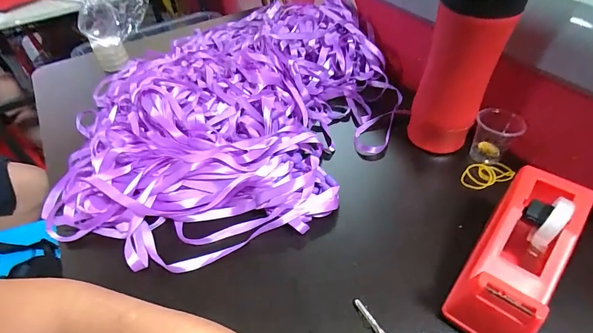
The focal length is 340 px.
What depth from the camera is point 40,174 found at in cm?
94.2

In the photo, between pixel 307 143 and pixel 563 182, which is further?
pixel 307 143

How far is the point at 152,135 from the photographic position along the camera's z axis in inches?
15.66

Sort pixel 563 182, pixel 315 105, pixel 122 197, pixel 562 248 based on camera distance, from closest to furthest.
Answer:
pixel 562 248
pixel 563 182
pixel 122 197
pixel 315 105

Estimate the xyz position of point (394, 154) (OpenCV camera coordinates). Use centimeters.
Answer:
(14.6, -1.8, 50.5)

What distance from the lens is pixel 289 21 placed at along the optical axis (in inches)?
23.05

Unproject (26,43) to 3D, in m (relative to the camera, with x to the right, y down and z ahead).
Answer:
(-0.766, -0.350, 0.961)

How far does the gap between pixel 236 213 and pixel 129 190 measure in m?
0.118

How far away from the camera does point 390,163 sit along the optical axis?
0.512 m

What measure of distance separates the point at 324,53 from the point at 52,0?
98.3 cm

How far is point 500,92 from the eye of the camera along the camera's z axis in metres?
0.396

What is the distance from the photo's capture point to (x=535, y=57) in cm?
35.9

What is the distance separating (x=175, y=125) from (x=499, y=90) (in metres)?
0.398

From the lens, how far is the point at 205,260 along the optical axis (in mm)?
333

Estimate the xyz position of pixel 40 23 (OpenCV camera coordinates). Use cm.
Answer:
(-71.1, -39.7, 93.9)

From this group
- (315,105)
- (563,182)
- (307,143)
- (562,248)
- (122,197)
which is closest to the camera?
(562,248)

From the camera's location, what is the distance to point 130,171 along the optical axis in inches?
15.14

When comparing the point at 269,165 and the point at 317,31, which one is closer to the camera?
the point at 269,165

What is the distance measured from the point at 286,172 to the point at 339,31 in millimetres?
304

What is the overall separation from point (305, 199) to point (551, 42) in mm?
297

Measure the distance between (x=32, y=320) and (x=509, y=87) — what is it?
0.487m

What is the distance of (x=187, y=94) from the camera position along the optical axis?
0.469 metres

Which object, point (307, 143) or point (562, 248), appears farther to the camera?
point (307, 143)
